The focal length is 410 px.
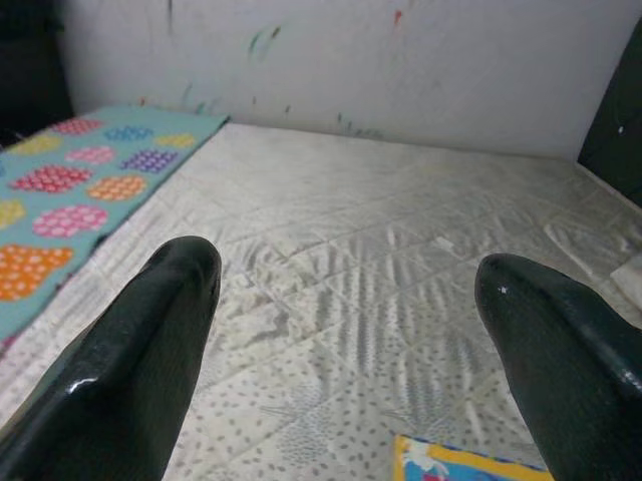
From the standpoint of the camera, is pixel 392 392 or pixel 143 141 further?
pixel 143 141

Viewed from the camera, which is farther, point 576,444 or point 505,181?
point 505,181

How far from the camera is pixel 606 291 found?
0.79m

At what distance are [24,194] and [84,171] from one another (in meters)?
0.15

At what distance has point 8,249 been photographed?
71.2 cm

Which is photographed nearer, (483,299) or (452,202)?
(483,299)

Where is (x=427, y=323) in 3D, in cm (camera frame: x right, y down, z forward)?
(16.4, 13.4, 65.3)

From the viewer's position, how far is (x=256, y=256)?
0.77m

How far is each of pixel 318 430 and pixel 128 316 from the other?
0.46 m

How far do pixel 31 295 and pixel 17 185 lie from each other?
1.348 feet

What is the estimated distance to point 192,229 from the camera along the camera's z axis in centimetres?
82.3

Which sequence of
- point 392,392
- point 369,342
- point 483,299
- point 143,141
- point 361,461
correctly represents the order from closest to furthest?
point 483,299 → point 361,461 → point 392,392 → point 369,342 → point 143,141

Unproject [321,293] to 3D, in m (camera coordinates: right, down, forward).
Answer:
(-0.007, 0.090, 0.690)

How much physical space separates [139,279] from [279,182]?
986 millimetres

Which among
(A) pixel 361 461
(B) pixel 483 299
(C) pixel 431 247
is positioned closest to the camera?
(B) pixel 483 299

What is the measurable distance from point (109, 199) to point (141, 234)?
0.17 metres

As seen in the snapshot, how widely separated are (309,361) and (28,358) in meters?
0.37

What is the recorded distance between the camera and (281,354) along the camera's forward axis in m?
0.57

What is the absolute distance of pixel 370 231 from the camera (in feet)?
2.89

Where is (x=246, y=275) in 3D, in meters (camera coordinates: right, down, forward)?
(-0.139, 0.061, 0.714)

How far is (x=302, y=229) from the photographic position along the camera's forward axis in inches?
33.77

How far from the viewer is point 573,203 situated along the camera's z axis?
1121 mm

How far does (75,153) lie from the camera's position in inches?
41.64
